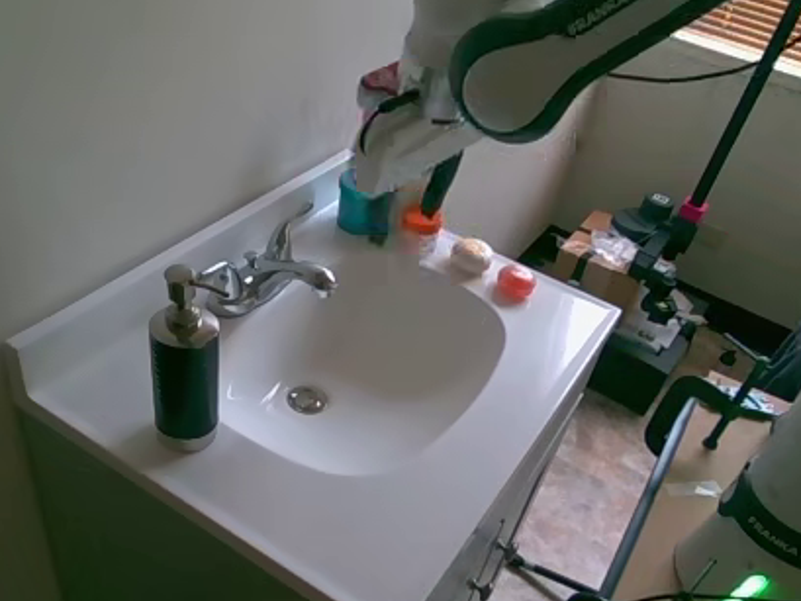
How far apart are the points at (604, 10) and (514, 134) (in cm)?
10.9
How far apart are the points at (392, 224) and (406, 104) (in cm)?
14.3
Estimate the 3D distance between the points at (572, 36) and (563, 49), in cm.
1.1
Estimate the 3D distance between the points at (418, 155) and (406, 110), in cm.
5.5
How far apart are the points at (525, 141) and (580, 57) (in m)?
0.08
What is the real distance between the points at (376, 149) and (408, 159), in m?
0.04
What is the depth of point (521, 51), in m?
0.57
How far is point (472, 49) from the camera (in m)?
0.59
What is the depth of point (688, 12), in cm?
51.7
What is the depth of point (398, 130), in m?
0.72
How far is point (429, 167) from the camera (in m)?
0.80
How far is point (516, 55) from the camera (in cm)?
57.1
